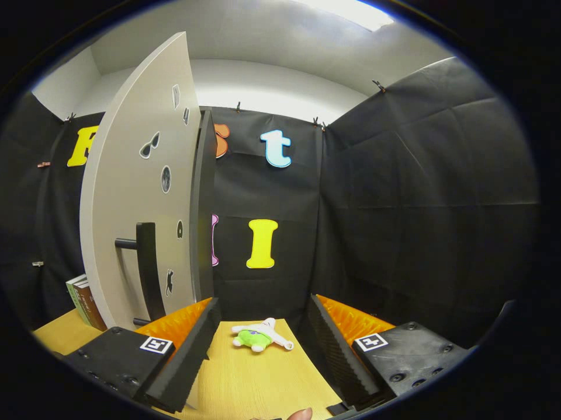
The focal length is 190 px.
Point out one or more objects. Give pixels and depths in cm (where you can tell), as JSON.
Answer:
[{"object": "green plush toy", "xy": [258, 336], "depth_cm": 51.9}, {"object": "door handle", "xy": [146, 272]}]

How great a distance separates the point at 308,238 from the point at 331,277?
11.18 inches

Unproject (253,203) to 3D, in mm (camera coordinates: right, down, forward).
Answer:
(-137, -39, 943)

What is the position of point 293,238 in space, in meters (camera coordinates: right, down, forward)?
(0.074, 0.176, 1.016)

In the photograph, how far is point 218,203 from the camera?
2.904 feet

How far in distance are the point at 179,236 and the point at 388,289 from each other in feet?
2.309

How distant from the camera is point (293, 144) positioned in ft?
3.368

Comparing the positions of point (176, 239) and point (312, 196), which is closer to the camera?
point (176, 239)

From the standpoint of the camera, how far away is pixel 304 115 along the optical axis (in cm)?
109.0

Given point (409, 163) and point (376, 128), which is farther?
point (376, 128)

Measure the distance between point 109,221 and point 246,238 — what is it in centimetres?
83.1

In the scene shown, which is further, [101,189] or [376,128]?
[376,128]

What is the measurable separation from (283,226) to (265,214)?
0.125 metres

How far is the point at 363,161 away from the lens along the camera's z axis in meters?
0.749

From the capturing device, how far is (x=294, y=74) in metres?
1.119

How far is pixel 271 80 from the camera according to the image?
1.058 m

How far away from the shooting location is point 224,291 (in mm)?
877

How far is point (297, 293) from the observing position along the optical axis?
1020 millimetres
